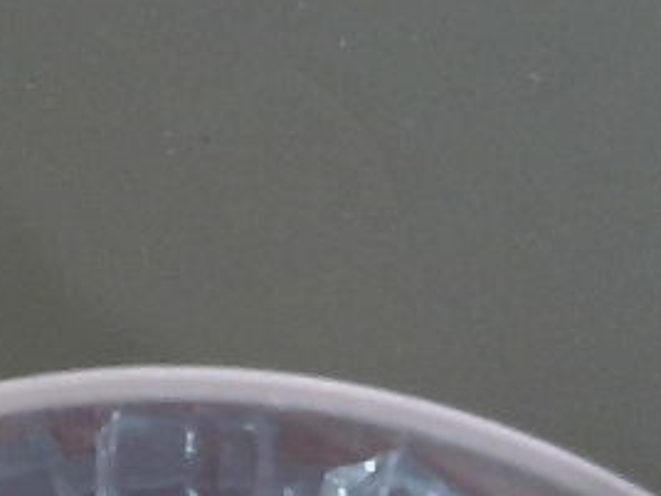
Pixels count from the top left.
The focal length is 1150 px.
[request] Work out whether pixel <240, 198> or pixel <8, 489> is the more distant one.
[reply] It's pixel <240, 198>.
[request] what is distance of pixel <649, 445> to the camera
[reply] Approximately 225mm.
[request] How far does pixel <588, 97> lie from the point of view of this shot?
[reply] Pixel <588, 97> sits about 224mm away.
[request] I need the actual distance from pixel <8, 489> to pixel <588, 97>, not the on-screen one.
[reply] Straight line: 132mm.
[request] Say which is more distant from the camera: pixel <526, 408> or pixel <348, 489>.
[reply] Pixel <526, 408>, it's more distant.
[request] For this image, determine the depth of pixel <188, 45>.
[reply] Its depth is about 216mm.
